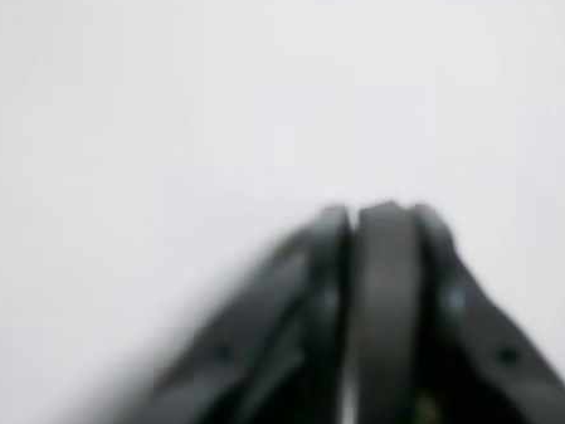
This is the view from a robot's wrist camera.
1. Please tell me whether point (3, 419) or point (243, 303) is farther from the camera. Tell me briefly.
When point (3, 419) and point (243, 303) are compared by camera distance, the farther is point (3, 419).
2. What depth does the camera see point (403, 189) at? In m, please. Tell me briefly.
Point (403, 189) sits 0.132 meters from the camera.
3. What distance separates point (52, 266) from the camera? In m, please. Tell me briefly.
From where the picture was taken, point (52, 266) is about 0.116 meters away.
